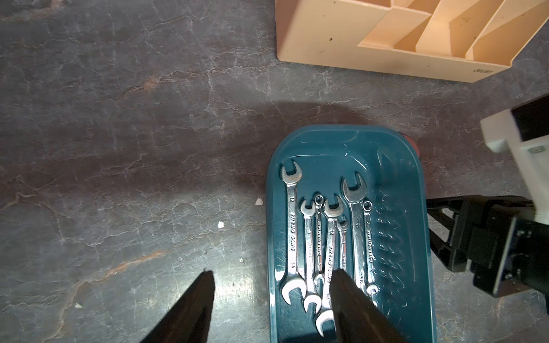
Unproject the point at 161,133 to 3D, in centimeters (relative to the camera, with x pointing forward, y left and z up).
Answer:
(20.9, 12.2, 3.7)

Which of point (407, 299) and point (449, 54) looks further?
point (449, 54)

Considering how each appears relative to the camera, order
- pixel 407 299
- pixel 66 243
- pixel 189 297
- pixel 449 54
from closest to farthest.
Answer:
pixel 189 297, pixel 66 243, pixel 407 299, pixel 449 54

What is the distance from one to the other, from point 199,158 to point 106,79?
122 millimetres

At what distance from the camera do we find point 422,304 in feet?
0.651

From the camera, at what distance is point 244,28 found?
0.239m

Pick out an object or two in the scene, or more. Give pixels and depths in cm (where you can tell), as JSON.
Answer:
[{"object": "tan slotted file organizer", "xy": [386, 36], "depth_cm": 24.6}, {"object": "storage box", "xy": [269, 237]}]

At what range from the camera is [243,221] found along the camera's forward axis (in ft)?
0.727

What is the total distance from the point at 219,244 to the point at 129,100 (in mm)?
175

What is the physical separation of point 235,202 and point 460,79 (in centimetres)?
38.4

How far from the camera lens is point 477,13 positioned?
0.239 metres

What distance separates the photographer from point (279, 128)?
9.45 inches

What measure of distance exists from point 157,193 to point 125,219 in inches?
1.50

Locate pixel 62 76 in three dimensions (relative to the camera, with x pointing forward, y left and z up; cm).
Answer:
(19.3, 21.2, 8.8)

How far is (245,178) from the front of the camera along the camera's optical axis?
0.226 metres

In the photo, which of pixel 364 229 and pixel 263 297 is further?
pixel 364 229

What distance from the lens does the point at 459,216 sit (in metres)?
0.172

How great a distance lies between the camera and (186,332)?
66 millimetres
